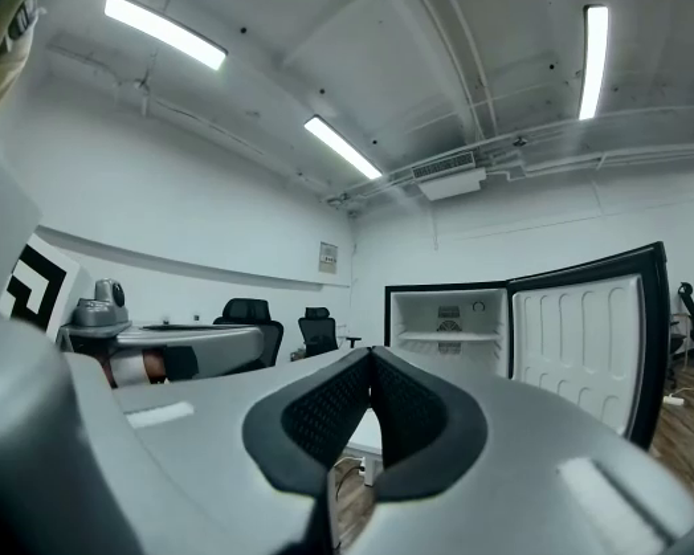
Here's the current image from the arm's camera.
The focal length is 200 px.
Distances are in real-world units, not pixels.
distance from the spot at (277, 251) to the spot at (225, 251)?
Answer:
approx 80.9 cm
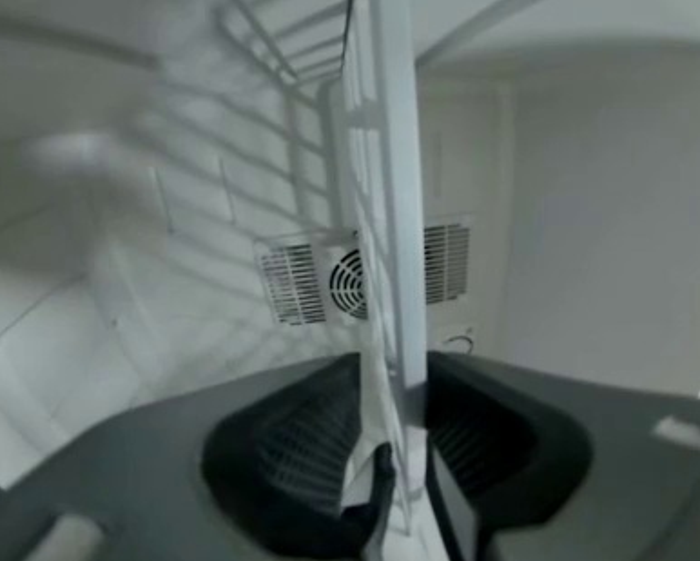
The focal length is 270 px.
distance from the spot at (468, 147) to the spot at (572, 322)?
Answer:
approx 16.4 cm
